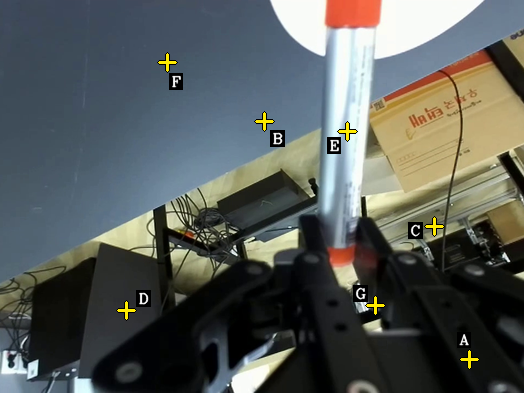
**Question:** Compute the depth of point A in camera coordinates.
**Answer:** 7.6 centimetres

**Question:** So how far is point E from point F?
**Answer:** 17.4 centimetres

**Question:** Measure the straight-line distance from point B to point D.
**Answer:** 187.3 centimetres

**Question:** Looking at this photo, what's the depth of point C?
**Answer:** 268.3 centimetres

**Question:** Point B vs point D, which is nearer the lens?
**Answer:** point B

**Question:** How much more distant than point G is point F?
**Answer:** 12.7 centimetres

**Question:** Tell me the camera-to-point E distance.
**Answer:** 13.9 centimetres

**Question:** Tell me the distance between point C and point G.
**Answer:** 278.1 centimetres

